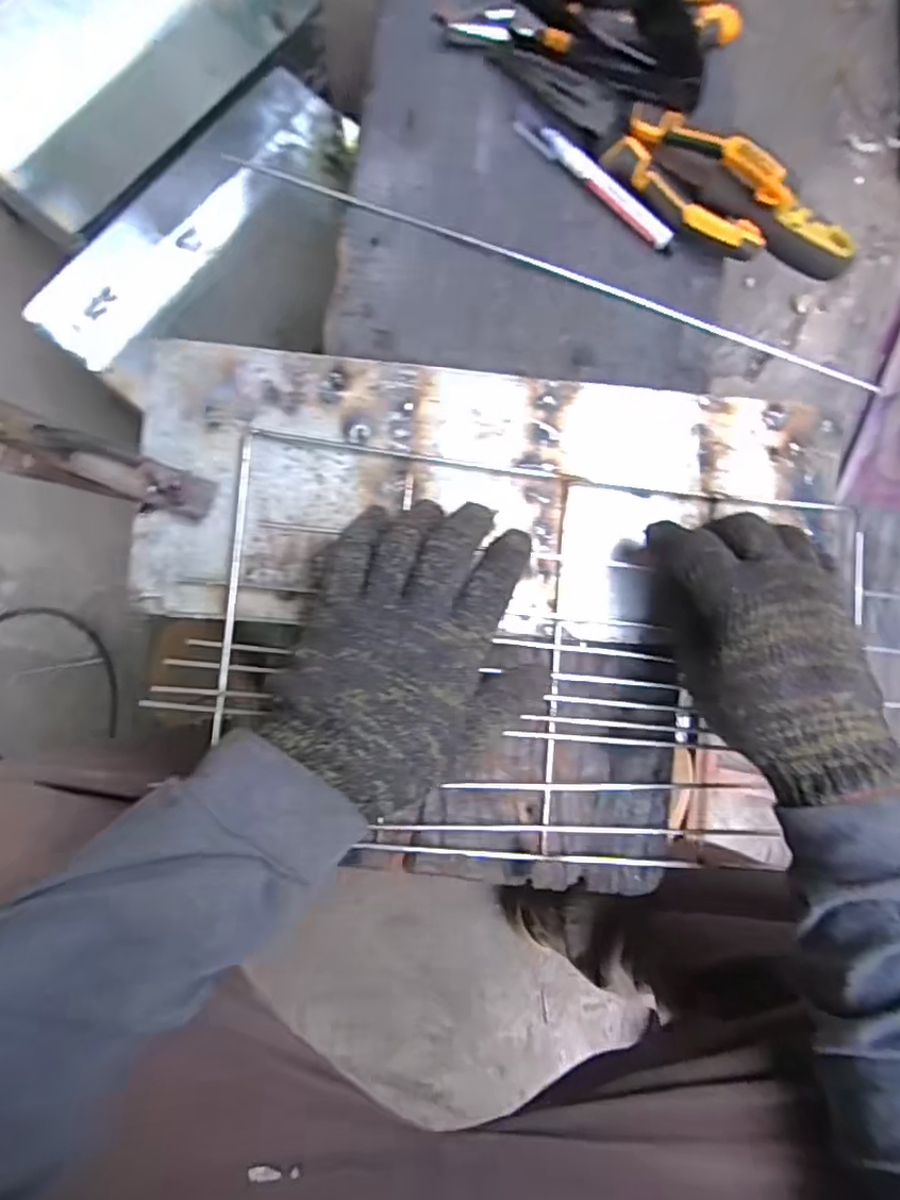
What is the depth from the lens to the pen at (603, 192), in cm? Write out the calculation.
Edge pixels: (519, 118), (671, 248)
True span across the line of sight ≈ 12.8 cm
Span in the image = √((671 - 519)² + (248 - 118)²) = 200 px
Focal length ≈ 650 px
Distance from the camera = focal length · true span / span in the image = 650 · 12.8 / 200 = 41.6 cm
